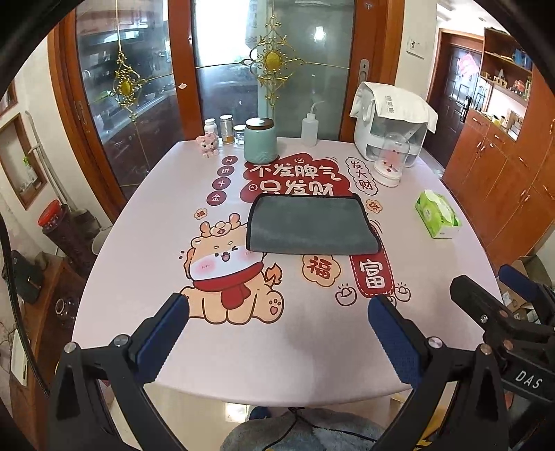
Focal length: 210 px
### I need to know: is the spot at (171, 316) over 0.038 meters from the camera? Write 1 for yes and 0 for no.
1

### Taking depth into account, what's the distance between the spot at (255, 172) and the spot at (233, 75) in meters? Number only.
0.439

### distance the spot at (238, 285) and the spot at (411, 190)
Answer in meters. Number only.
0.636

